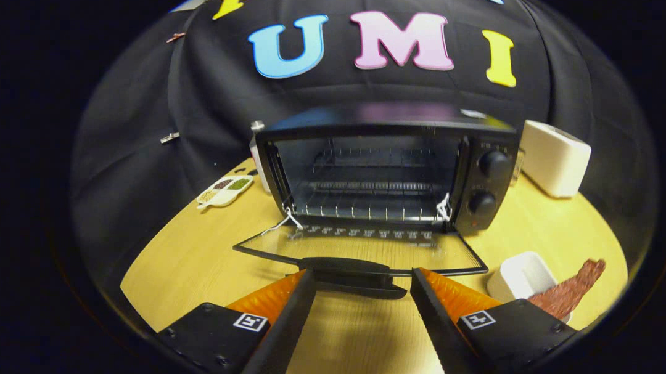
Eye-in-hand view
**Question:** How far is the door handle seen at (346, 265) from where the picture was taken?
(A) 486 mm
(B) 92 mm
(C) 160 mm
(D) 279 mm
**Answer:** C

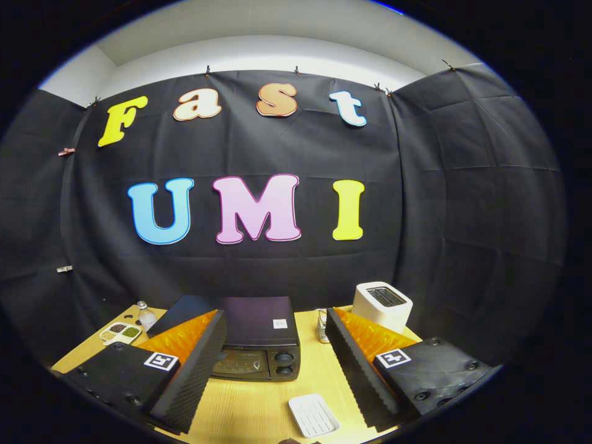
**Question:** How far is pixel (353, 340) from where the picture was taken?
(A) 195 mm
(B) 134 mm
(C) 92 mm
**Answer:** C

